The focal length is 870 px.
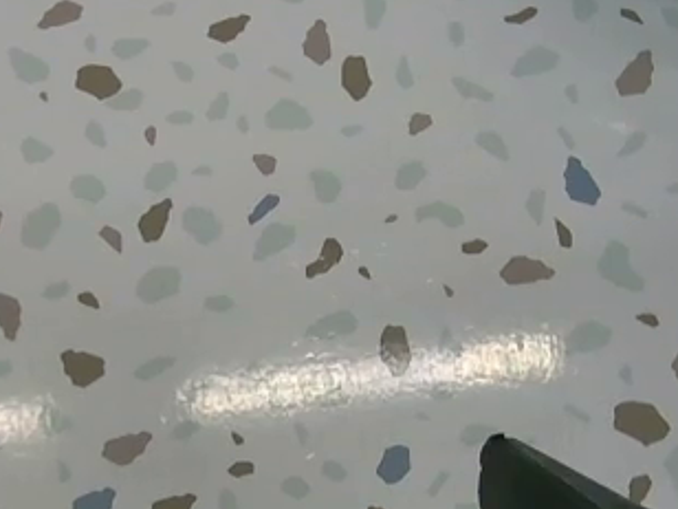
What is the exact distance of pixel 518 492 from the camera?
132 mm

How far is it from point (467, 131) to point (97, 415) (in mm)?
194

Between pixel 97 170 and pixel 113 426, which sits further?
pixel 97 170

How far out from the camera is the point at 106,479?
334mm

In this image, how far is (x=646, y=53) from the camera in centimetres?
39.0

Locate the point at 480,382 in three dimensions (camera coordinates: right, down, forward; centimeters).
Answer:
(5.6, 5.1, 34.9)

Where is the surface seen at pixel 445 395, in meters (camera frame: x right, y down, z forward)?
(0.042, 0.056, 0.347)

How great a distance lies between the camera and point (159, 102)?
381 mm

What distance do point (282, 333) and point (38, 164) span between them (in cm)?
13.1

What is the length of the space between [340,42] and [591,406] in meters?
0.185

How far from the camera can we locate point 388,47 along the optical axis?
1.278ft

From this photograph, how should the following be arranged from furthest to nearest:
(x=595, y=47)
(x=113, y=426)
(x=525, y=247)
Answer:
1. (x=595, y=47)
2. (x=525, y=247)
3. (x=113, y=426)

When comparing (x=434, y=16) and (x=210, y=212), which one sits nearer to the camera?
(x=210, y=212)

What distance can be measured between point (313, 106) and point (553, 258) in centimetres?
11.8

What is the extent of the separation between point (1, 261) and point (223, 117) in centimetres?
11.4

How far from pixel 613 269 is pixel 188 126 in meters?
0.186

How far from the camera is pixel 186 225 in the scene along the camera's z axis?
0.365 metres

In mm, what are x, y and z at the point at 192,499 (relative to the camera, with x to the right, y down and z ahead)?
(-58, 97, 333)

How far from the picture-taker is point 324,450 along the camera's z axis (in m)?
0.340

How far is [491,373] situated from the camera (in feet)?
1.148

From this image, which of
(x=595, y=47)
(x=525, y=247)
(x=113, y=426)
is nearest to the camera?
(x=113, y=426)

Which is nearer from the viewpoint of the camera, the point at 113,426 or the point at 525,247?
the point at 113,426

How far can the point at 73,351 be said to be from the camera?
13.73 inches
